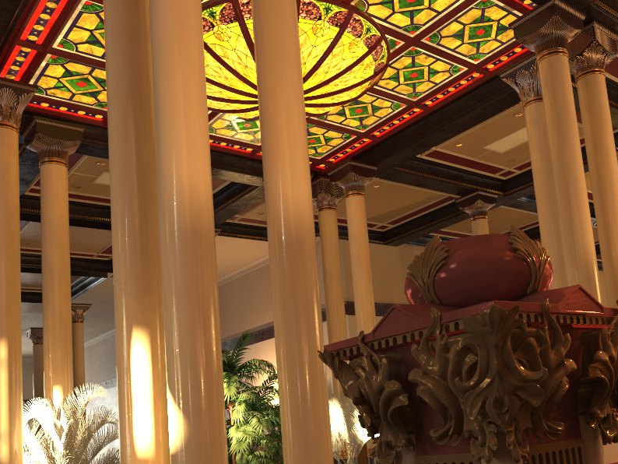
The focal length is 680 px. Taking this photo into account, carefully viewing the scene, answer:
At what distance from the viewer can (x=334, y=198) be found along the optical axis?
42.1 ft

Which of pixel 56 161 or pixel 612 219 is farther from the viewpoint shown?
pixel 56 161

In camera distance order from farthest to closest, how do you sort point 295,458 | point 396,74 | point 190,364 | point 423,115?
point 423,115, point 396,74, point 295,458, point 190,364

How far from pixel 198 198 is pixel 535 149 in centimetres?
583

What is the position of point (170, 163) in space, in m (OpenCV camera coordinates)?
(-0.89, -0.42, 4.62)

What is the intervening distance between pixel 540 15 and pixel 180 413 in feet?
20.8

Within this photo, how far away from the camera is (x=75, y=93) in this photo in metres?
10.0

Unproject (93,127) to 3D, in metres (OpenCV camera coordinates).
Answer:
(-3.19, -1.51, 10.90)

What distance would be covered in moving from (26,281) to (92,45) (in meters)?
12.2

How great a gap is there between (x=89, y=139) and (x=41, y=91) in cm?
112

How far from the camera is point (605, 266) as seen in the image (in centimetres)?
789

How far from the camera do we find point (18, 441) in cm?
795

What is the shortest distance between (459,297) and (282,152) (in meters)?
4.02

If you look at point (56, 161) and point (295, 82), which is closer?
point (295, 82)

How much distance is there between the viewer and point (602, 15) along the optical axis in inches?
327

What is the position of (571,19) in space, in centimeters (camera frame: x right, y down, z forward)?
(306, -249, 806)

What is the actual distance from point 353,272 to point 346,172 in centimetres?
175

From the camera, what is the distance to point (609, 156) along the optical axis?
320 inches

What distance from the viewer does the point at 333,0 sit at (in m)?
8.16

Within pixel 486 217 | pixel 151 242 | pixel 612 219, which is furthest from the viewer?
pixel 486 217

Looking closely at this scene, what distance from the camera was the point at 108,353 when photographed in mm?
28735

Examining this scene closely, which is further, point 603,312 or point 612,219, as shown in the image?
point 612,219

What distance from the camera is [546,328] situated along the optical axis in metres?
1.06
